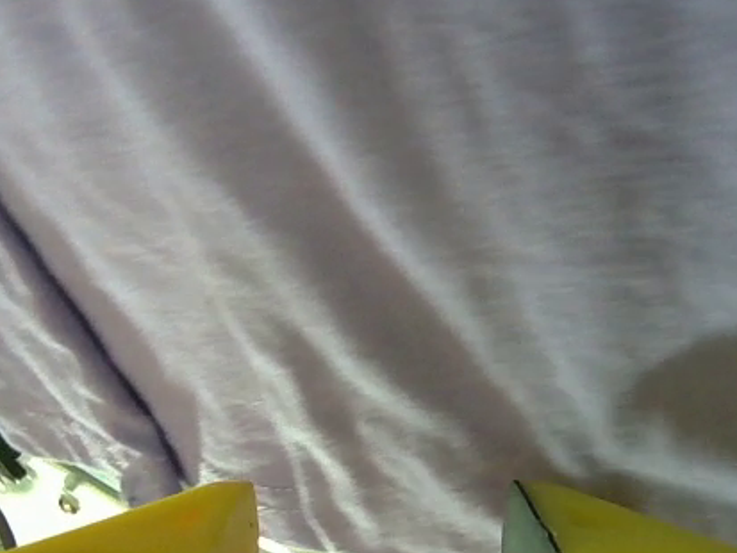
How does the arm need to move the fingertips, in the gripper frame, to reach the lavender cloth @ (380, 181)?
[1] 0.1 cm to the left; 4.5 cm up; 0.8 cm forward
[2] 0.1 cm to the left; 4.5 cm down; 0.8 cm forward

[1]

